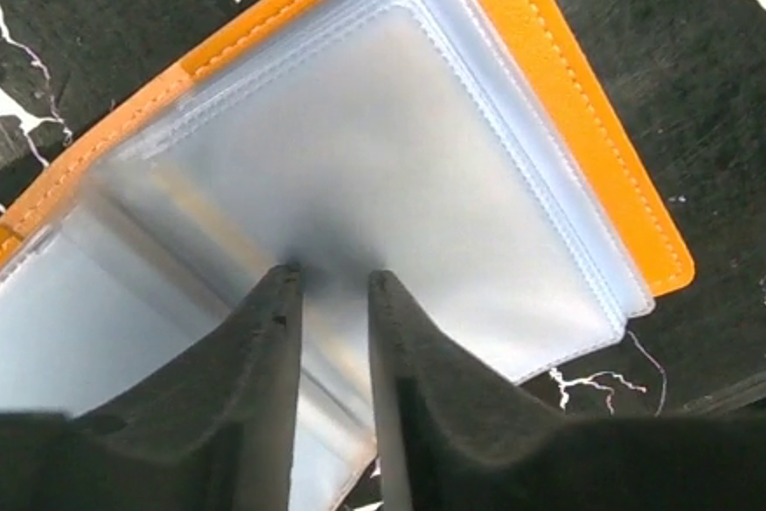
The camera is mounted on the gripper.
### Are my fingertips within 2 centimetres of the card holder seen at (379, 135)? Answer yes or no.
No

